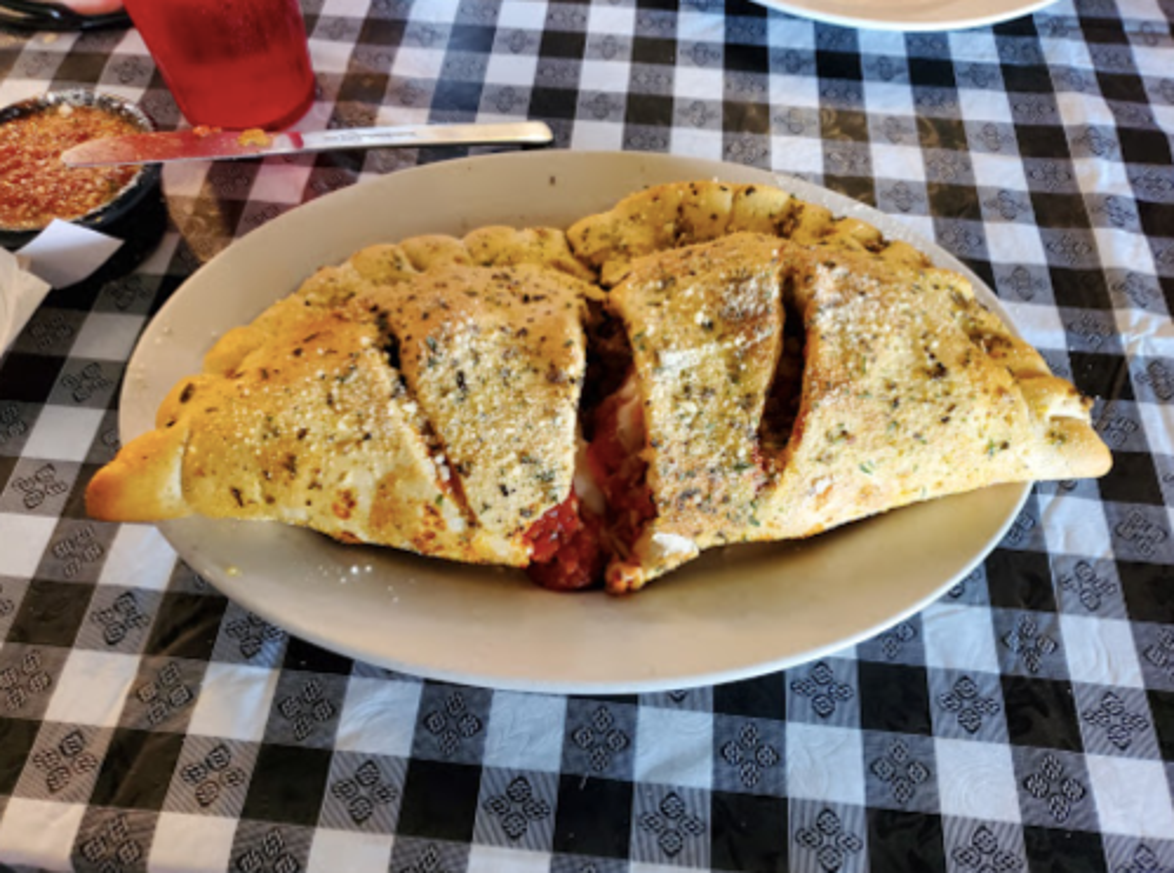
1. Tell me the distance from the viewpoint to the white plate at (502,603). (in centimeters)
39.6 centimeters
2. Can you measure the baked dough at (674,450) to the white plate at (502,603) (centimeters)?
7.3 centimeters
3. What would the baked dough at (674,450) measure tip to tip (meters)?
0.313 meters
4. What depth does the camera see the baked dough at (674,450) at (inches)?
15.5 inches
